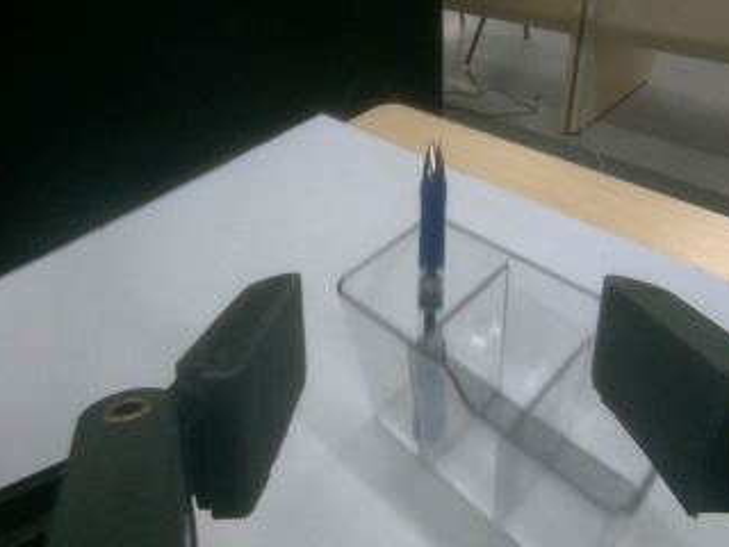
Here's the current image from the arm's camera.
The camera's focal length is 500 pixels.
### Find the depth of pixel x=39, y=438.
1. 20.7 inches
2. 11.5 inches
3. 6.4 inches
2.

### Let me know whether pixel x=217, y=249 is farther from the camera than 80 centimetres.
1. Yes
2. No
2.

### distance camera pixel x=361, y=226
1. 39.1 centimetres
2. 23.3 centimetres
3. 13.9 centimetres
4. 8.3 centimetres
1.

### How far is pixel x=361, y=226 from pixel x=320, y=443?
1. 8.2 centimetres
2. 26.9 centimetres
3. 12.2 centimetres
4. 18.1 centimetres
4.

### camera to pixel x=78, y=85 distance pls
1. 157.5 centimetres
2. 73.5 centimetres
2.

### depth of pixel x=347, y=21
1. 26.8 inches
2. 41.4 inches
2.

